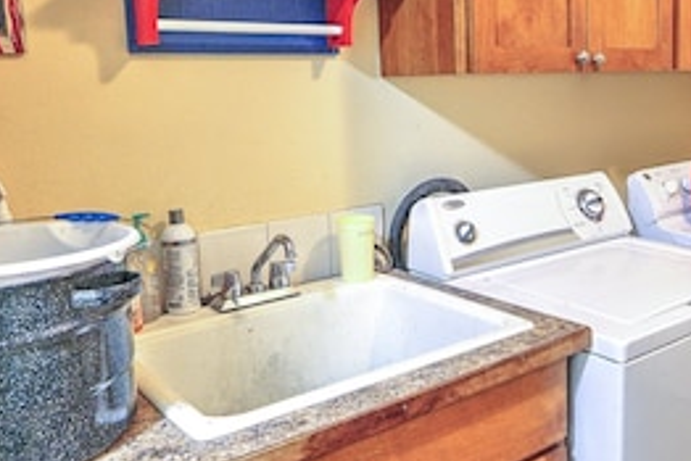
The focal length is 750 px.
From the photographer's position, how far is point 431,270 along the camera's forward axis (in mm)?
1785

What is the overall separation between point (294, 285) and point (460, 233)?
397mm

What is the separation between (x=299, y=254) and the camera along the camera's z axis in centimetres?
183

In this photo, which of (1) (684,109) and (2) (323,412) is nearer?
(2) (323,412)

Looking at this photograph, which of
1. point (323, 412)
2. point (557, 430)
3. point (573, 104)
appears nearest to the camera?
point (323, 412)

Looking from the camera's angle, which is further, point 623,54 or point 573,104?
point 573,104

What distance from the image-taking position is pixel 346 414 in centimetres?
112

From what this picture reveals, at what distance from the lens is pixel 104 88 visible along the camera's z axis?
159 centimetres

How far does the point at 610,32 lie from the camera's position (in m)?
1.81

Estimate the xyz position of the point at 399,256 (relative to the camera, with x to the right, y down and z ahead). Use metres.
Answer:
(0.15, 0.06, 1.94)

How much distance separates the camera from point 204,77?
5.53 ft

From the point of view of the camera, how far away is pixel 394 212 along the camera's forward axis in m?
1.97

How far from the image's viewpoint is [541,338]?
4.32 ft

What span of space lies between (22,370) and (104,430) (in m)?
0.16

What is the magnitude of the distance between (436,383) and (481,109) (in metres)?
1.09

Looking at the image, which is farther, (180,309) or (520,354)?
(180,309)

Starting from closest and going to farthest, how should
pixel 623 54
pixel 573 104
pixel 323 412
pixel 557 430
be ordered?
pixel 323 412, pixel 557 430, pixel 623 54, pixel 573 104

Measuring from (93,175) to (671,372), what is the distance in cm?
118

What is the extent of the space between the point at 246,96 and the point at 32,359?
34.9 inches

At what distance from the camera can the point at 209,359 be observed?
1584 mm

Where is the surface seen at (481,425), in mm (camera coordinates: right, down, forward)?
(237, 329, 1277)

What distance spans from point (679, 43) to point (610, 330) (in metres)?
1.03

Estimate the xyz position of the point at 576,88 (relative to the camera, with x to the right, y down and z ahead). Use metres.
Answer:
(0.73, -0.45, 2.27)
